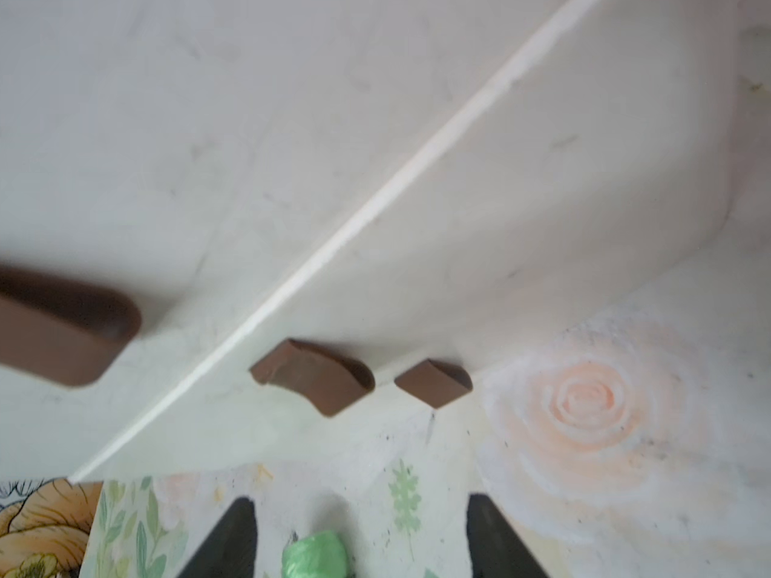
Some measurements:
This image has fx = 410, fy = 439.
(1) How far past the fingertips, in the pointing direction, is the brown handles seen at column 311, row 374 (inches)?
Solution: 1.4 inches
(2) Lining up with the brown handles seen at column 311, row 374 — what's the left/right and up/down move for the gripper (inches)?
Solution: Left 0.6 inches, then up 0.4 inches
